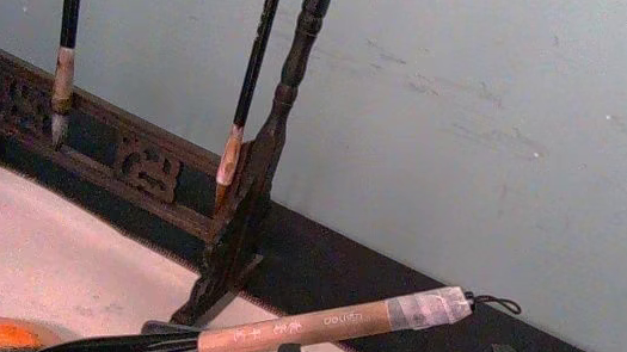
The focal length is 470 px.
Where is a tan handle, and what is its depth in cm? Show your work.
Location: (440, 306)
Edge pixels: (198, 351), (468, 301)
Size in the image = √((468 − 198)² + (351 − 301)²) = 275 px
True size ≈ 11.4 cm
Depth = focal length × true size / size in the image = 470 × 11.4 / 275 = 19.5 cm
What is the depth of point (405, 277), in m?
0.453
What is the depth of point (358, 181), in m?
0.465
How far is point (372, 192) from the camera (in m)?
0.465
